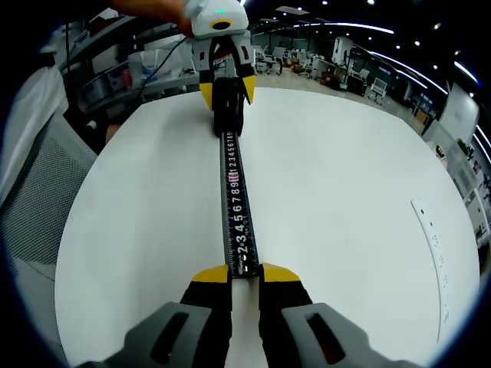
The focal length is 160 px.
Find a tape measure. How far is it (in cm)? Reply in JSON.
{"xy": [241, 251], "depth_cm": 12.7}
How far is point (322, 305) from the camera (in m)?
0.053
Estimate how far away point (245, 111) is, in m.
0.309
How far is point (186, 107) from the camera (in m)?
0.331
